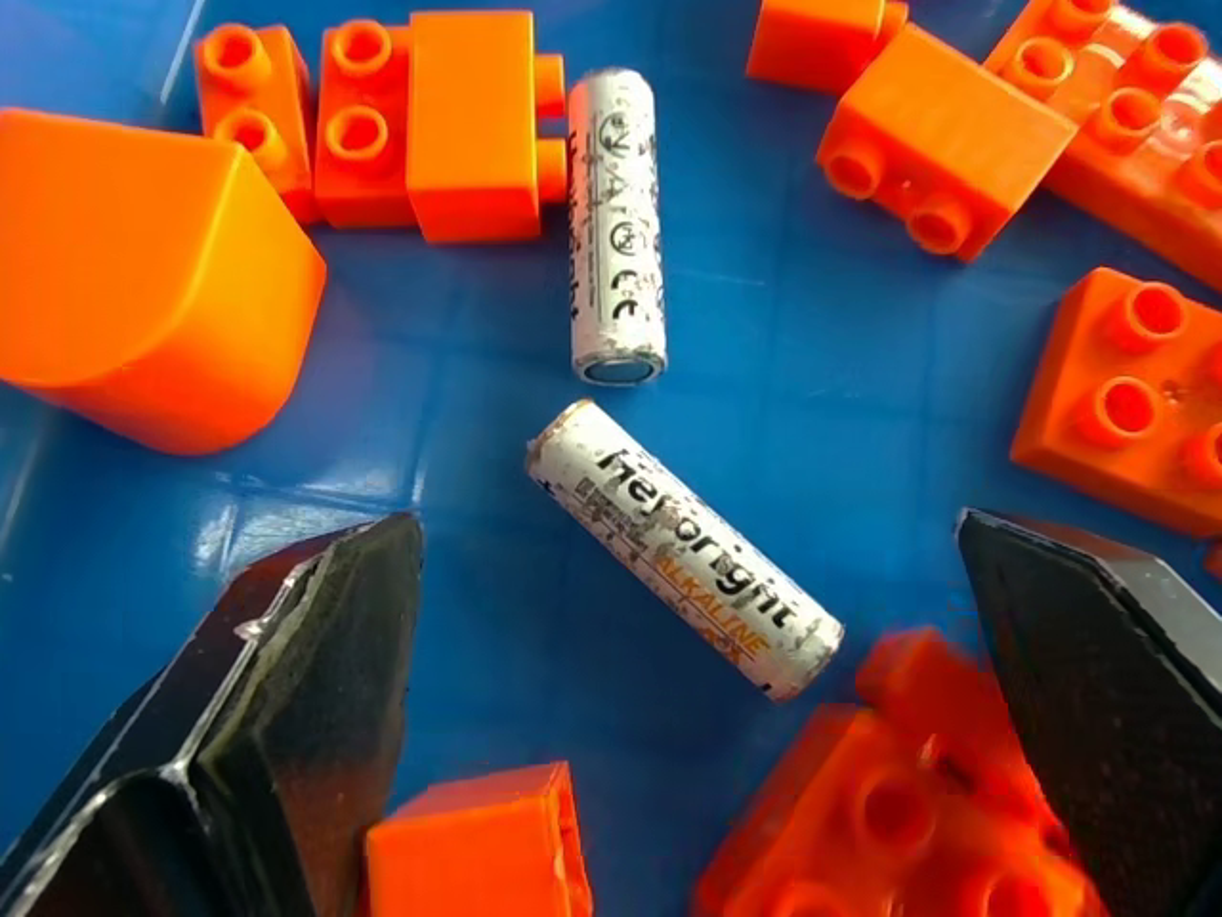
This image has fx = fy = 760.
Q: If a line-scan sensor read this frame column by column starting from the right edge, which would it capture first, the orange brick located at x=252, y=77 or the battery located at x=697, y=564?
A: The battery
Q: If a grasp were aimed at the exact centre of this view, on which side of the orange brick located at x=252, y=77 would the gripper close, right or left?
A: Right
